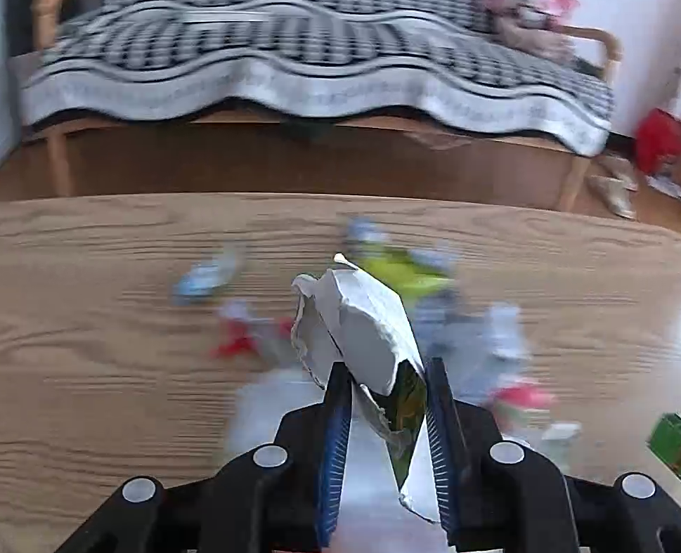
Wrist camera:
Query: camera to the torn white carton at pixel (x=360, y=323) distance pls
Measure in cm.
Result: 11.6 cm
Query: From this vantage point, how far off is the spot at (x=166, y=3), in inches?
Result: 44.6 in
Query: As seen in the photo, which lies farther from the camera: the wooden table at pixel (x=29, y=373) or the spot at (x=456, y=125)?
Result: the spot at (x=456, y=125)
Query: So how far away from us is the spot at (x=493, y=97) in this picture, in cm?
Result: 99.0 cm
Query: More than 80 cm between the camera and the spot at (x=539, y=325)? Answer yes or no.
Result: no
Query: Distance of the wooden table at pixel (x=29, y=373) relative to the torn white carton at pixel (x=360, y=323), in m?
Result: 0.291 m
